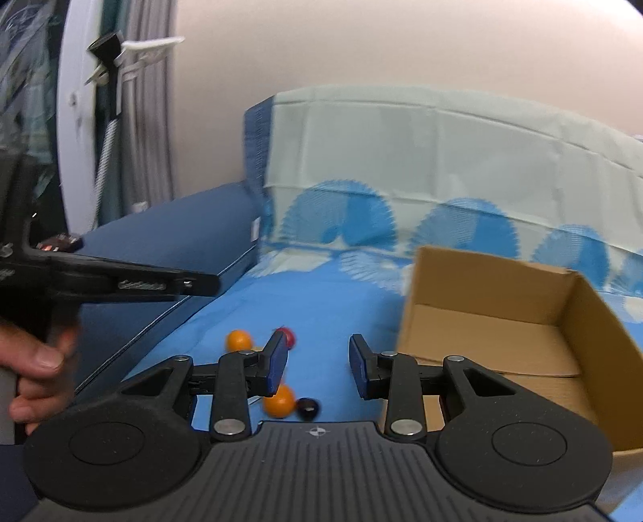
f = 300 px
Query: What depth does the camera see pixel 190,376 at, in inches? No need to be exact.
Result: 3 in
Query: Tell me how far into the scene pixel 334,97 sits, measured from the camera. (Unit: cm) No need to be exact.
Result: 64 cm
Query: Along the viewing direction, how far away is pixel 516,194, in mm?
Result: 567 mm
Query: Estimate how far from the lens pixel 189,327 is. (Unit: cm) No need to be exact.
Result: 46 cm
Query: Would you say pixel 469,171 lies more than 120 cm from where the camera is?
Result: no
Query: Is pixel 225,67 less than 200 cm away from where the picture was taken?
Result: yes
